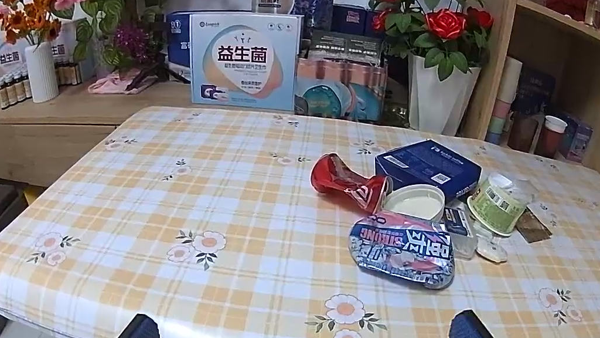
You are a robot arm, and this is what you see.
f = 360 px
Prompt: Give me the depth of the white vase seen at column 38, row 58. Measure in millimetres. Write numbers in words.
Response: Eight hundred forty-four millimetres.

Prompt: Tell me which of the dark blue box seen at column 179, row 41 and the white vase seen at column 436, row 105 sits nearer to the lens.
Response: The white vase.

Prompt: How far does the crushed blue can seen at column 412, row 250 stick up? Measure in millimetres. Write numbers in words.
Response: Thirty-six millimetres.

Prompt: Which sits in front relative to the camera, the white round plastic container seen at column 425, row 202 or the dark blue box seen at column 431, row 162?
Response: The white round plastic container.

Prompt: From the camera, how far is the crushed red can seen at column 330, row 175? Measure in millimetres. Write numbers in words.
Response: Four hundred sixty-one millimetres.

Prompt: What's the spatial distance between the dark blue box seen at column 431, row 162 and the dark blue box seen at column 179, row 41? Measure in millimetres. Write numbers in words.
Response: Eight hundred forty-one millimetres.

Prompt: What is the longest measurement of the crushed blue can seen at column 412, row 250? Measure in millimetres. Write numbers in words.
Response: One hundred twenty-three millimetres.

